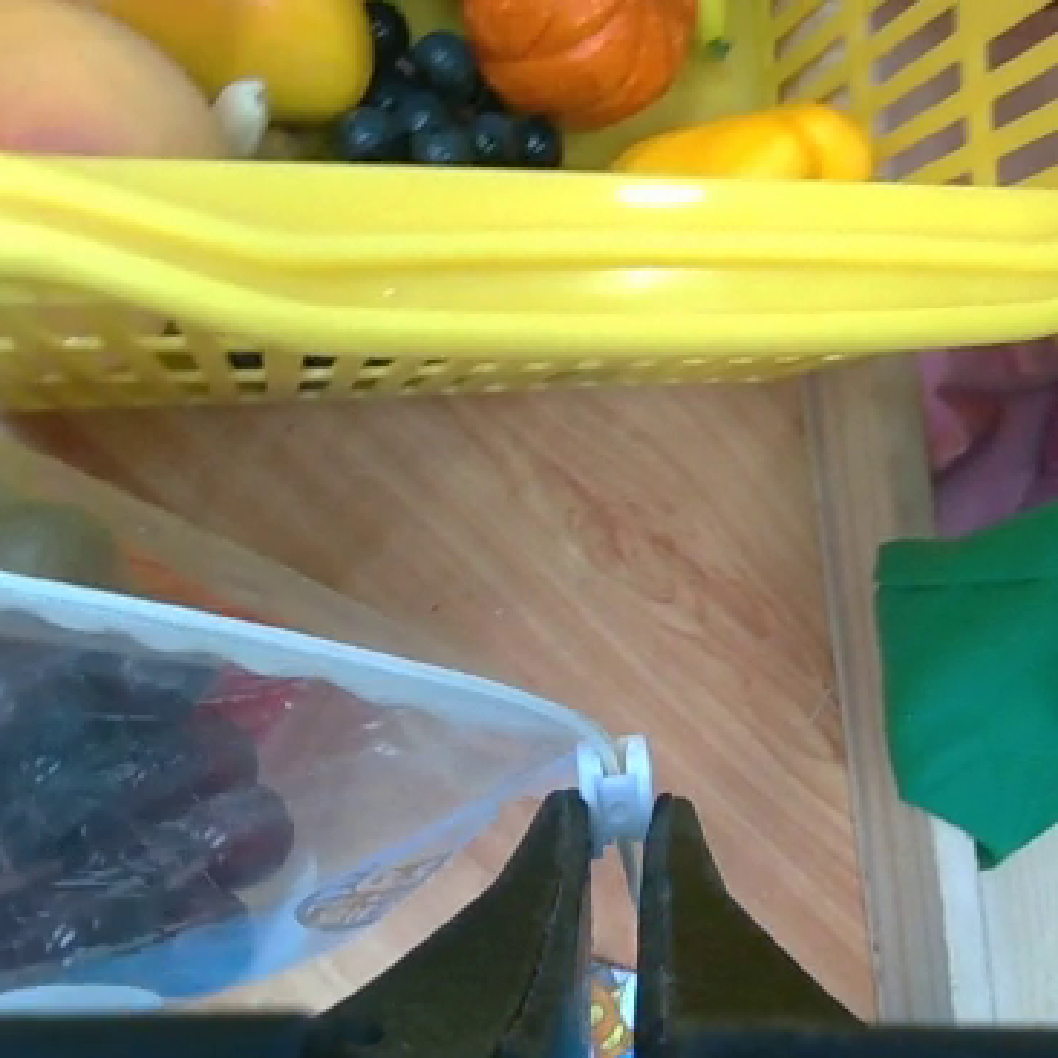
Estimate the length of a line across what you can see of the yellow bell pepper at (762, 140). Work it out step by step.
True size ≈ 6.1 cm
Opposite edges: (653, 138), (869, 143)
Apparent size = √((869 - 653)² + (143 - 138)²) = 216 px
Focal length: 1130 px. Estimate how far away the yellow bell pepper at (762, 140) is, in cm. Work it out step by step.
Depth = focal length · true size / apparent size = 1130 · 6.1 / 216 = 31.9 cm
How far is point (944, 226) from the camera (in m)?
0.15
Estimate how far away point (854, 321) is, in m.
0.14
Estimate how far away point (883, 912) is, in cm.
40.6
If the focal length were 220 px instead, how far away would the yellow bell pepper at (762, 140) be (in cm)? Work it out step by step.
Depth = focal length · true size / apparent size = 220 · 6.1 / 216 = 6.2 cm
